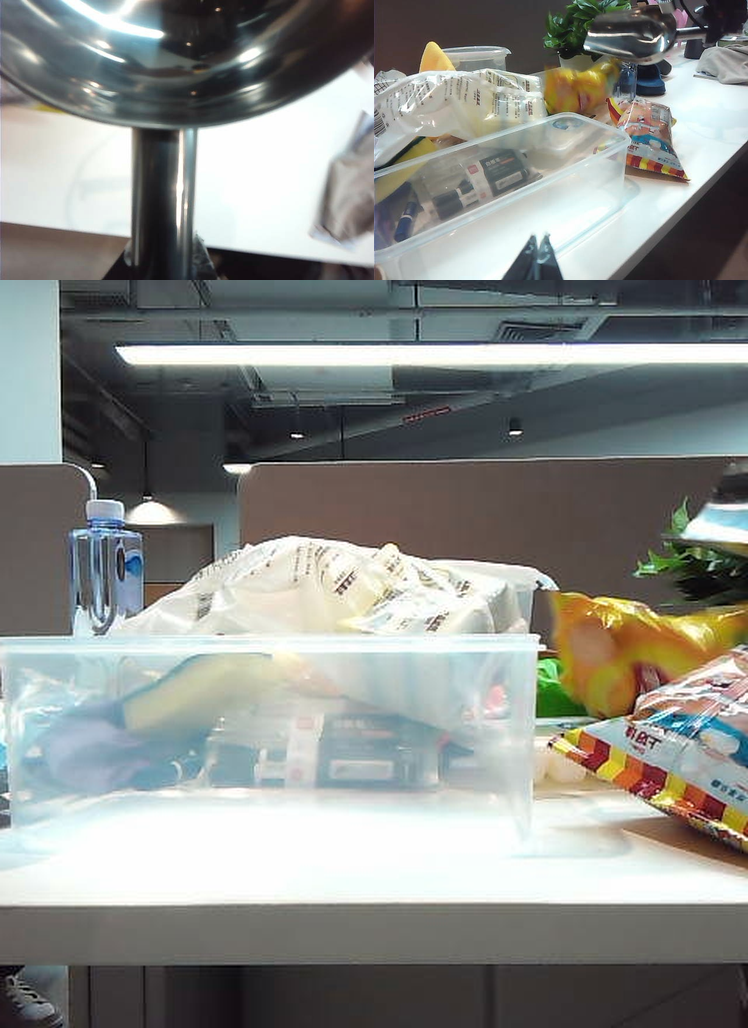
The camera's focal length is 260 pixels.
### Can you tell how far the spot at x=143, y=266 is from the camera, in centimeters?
7.6 centimetres

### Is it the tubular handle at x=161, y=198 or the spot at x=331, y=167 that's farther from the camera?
the spot at x=331, y=167

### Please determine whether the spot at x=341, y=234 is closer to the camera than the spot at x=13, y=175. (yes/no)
no

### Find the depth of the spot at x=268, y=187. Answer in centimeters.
42.7 centimetres

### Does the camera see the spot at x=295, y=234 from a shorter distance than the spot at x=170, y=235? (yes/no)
no

